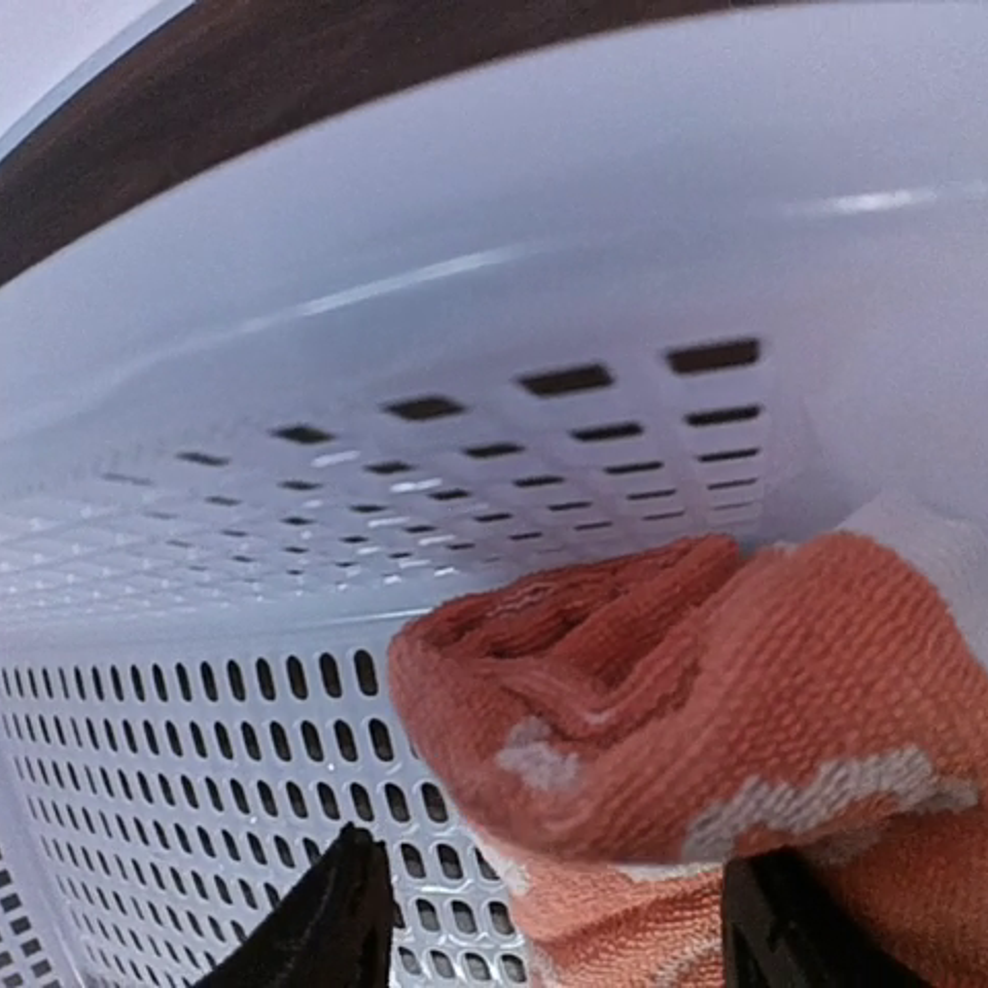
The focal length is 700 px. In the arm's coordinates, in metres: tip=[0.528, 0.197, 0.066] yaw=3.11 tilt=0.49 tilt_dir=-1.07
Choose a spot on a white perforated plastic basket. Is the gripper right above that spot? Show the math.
White perforated plastic basket: at (155, 709)
Spot straight below the gripper: (614, 749)
Offset right in the image ≈ -0.126 m
Offset up in the image ≈ -0.004 m
Image right, in the arm's axes = (cos(yaw), sin(yaw)) = (cos(3.11), sin(3.11)) = (-1.000, 0.032)
Image up, in the arm's axes = (-sin(yaw), cos(yaw)) = (-0.032, -1.000)
Move = offset right · image right + offset up · image up = -0.126 · (-1.000, 0.032) + (-0.004) · (-0.032, -1.000) = (0.126, 0.000) m
Target = tip + move = (0.528, 0.197) + (0.126, 0.000) = (0.654, 0.197) m
Distance to move = √(0.126² + 0.000²) = 0.126 m
Lined up (within 0.02 m)? 0.126 ≥ 0.02, so no
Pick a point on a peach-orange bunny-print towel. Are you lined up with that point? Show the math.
Peach-orange bunny-print towel: at (847, 746)
Spot straight below the gripper: (614, 749)
Offset right in the image ≈ 0.036 m
Offset up in the image ≈ 0.029 m
Image right, in the arm's axes = (cos(yaw), sin(yaw)) = (cos(3.11), sin(3.11)) = (-1.000, 0.032)
Image up, in the arm's axes = (-sin(yaw), cos(yaw)) = (-0.032, -1.000)
Move = offset right · image right + offset up · image up = 0.036 · (-1.000, 0.032) + 0.029 · (-0.032, -1.000) = (-0.037, -0.028) m
Target = tip + move = (0.528, 0.197) + (-0.037, -0.028) = (0.491, 0.169) m
Distance to move = √((-0.037)² + (-0.028)²) = 0.046 m
Lined up (within 0.02 m)? 0.046 ≥ 0.02, so no
